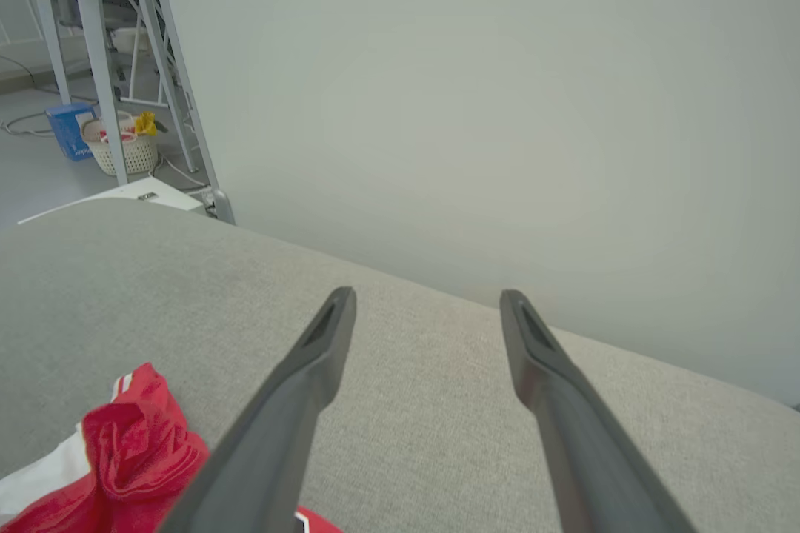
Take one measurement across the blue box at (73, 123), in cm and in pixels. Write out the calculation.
Actual span ≈ 21.8 cm
Opposite edges: (67, 104), (85, 157)
Span in the image = √((85 - 67)² + (157 - 104)²) = 56 px
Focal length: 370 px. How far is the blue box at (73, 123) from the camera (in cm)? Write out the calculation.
Depth = focal length · actual span / span in the image = 370 · 21.8 / 56 = 144.0 cm
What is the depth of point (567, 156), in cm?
47.3
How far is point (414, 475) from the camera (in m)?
0.272
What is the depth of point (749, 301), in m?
0.469
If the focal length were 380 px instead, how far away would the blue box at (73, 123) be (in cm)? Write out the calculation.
Depth = focal length · actual span / span in the image = 380 · 21.8 / 56 = 147.9 cm
